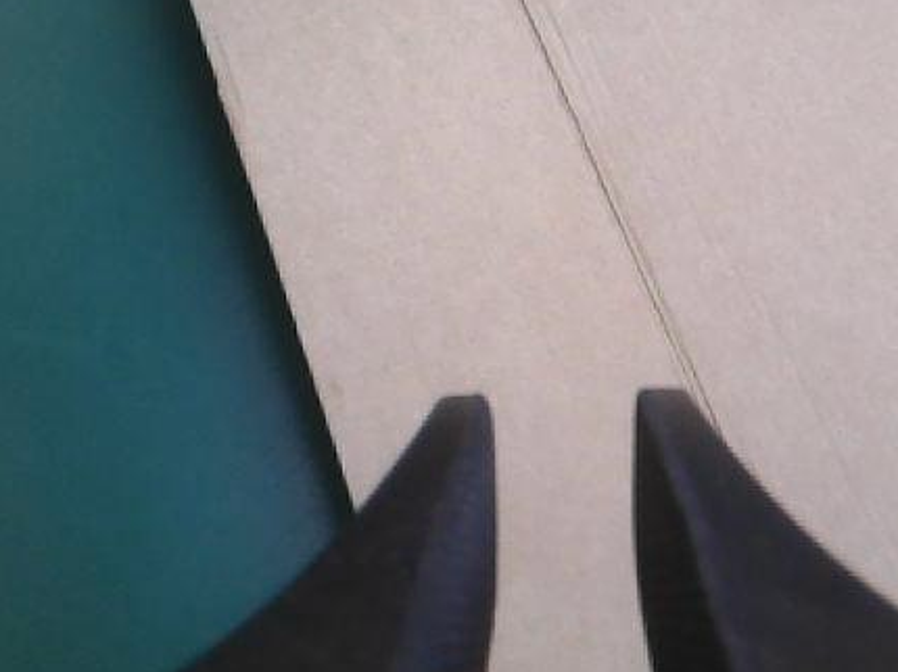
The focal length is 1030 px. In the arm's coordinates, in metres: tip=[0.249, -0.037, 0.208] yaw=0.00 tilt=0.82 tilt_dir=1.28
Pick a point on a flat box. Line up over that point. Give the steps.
Flat box: pixel (836, 163)
Spot straight below the gripper: (393, 562)
Gap right in the picture ≈ 0.131 m
Gap up in the picture ≈ 0.116 m
Picture right, in the arm's axes = (cos(yaw), sin(yaw)) = (cos(0.00), sin(0.00)) = (1.000, 0.000)
Picture up, in the arm's axes = (-sin(yaw), cos(yaw)) = (0.000, 1.000)
Move = gap right × picture right + gap up × picture up = 0.131 × (1.000, 0.000) + 0.116 × (0.000, 1.000) = (0.131, 0.116) m
Goal = tip + move = (0.249, -0.037) + (0.131, 0.116) = (0.380, 0.079) m
Length of the move = √(0.131² + 0.116²) = 0.175 m
Lined up to begin with (within 0.02 m)? 0.175 ≥ 0.02, so no
